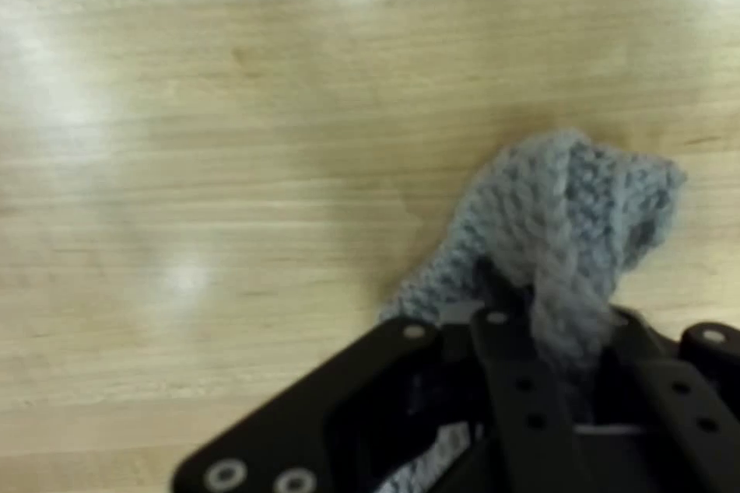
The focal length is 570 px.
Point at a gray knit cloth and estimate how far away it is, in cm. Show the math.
Pixel: (566, 209)
Edges: (459, 205), (616, 287)
Apparent size = √((616 − 459)² + (287 − 205)²) = 177 px
Real size ≈ 4.4 cm
Depth = focal length × real size ÷ apparent size = 570 × 4.4 ÷ 177 = 14.2 cm
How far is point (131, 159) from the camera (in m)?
0.15
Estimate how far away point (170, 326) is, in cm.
18.5
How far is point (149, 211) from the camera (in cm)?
16.0
